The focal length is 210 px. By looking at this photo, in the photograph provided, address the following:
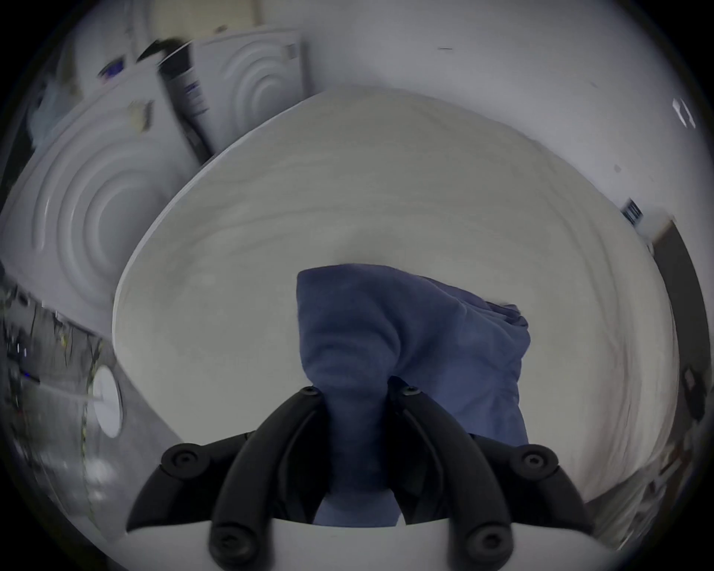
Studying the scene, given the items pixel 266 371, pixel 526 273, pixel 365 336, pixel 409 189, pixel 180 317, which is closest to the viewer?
pixel 365 336

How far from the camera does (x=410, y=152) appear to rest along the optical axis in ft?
1.162

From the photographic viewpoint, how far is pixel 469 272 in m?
0.230

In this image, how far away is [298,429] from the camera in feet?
0.213

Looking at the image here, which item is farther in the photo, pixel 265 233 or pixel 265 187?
pixel 265 187

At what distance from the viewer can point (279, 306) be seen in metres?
0.215

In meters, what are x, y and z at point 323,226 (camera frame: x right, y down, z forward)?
(-0.043, -0.077, 0.261)

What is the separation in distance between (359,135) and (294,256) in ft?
1.106

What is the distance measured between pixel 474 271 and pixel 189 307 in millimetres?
355

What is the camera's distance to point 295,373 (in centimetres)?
18.5

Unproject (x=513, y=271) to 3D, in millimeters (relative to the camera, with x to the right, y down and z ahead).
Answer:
(206, -19, 231)

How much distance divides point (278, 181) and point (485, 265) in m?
0.335

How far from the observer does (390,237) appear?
25.2cm

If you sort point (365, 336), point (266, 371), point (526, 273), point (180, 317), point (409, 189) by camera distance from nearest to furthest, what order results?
point (365, 336) < point (266, 371) < point (180, 317) < point (526, 273) < point (409, 189)

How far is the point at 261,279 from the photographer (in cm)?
22.9

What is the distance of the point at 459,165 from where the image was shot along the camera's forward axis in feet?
1.113

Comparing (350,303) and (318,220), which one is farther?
(318,220)

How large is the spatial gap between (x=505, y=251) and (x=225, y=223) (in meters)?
0.409

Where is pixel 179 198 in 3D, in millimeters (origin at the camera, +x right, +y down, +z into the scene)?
(-380, -187, 321)

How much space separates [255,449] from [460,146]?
0.577 meters

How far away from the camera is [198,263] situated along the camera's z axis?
0.242 meters

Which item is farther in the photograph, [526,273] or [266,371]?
[526,273]

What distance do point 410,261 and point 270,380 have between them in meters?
0.196
